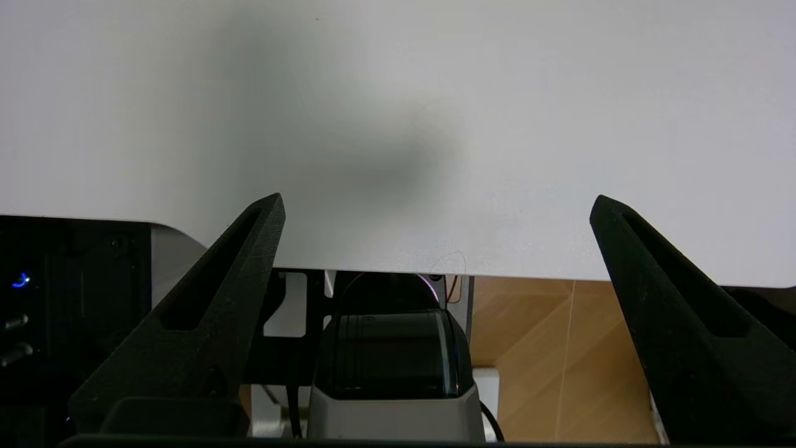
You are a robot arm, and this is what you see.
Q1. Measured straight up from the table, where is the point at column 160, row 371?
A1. 18.7 cm

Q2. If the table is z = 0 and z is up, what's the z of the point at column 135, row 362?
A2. 18.5 cm

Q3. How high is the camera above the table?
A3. 25.0 cm

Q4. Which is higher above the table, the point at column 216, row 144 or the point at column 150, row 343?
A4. the point at column 150, row 343

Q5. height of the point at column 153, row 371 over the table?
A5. 18.7 cm

